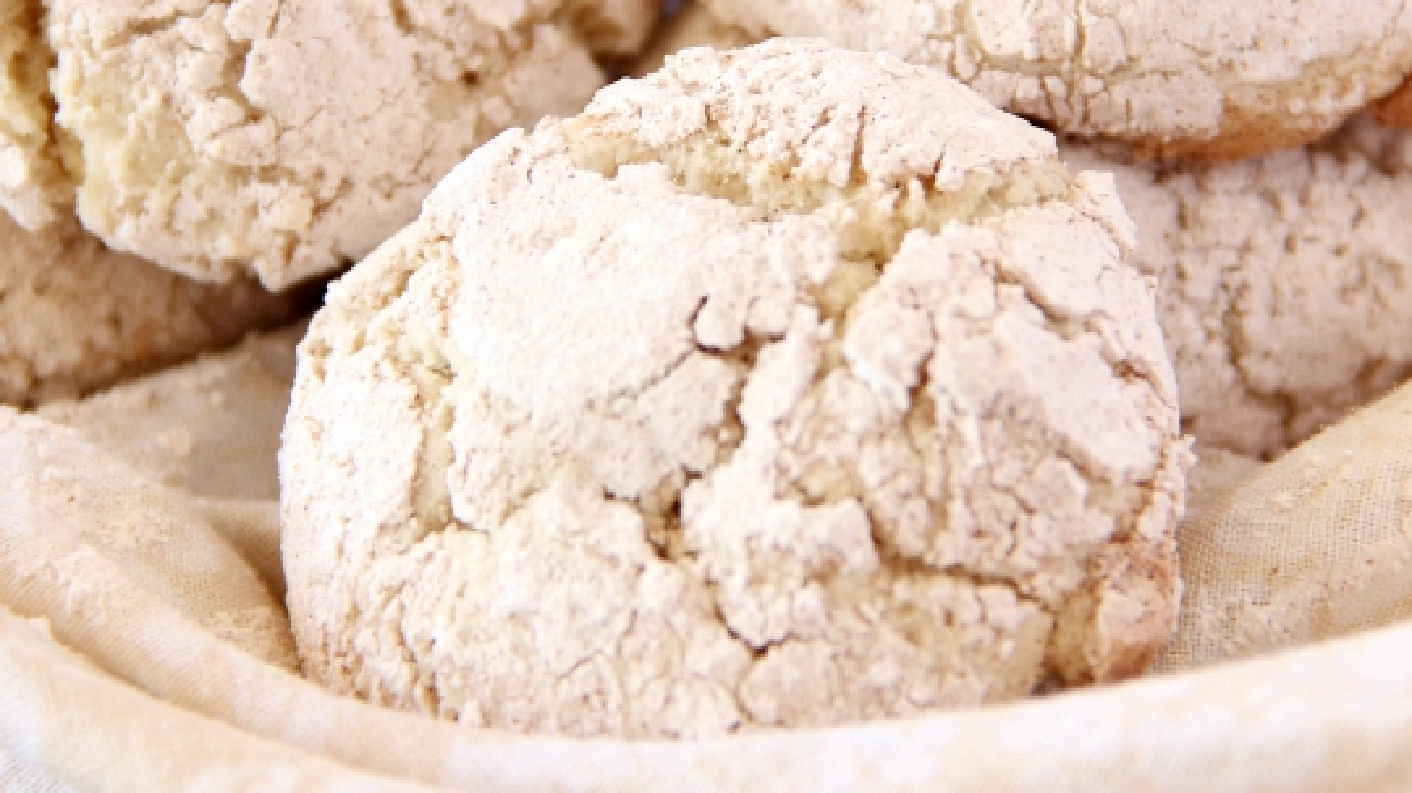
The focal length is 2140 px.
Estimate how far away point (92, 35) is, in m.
0.187
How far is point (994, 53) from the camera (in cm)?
18.9
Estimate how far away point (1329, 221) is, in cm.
20.3
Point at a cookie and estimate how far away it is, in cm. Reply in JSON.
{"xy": [737, 420], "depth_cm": 16.1}
